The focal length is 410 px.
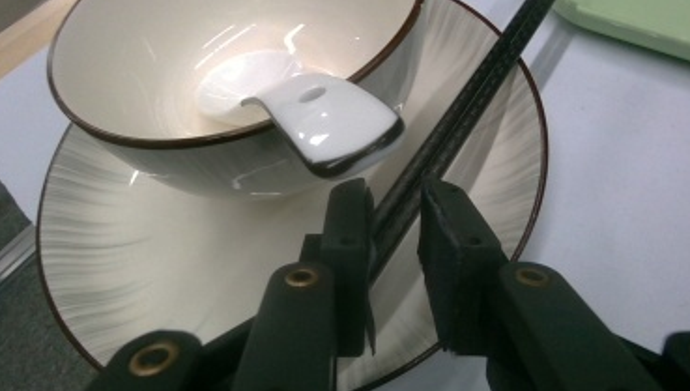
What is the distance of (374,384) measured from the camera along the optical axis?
0.336 feet

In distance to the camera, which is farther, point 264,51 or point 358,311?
point 264,51

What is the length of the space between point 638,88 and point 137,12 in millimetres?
201

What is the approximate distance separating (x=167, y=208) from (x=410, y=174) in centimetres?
11.1

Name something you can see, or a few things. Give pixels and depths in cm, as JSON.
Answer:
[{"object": "spoon", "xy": [333, 126], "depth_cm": 7.0}, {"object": "chopsticks", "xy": [464, 103], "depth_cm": 13.0}, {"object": "bowl", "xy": [146, 66], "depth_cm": 14.9}, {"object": "plate", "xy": [193, 272], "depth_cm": 15.4}]

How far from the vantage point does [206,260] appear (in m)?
0.15

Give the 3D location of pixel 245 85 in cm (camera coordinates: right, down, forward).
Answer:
(-3.9, -4.4, 16.1)

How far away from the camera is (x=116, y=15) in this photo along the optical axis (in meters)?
0.14

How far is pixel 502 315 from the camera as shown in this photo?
2.52 inches

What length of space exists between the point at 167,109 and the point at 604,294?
0.17m

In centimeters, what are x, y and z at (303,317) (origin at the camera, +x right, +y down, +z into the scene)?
(-0.6, 1.8, 6.1)

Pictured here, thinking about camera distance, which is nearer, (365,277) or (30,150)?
(365,277)

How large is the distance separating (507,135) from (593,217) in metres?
0.04

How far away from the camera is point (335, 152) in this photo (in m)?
0.07

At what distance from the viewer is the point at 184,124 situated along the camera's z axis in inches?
6.05

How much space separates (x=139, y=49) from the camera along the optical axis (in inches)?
5.79

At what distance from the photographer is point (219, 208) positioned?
16.6cm

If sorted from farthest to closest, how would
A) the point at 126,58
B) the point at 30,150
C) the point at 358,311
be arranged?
the point at 30,150
the point at 126,58
the point at 358,311
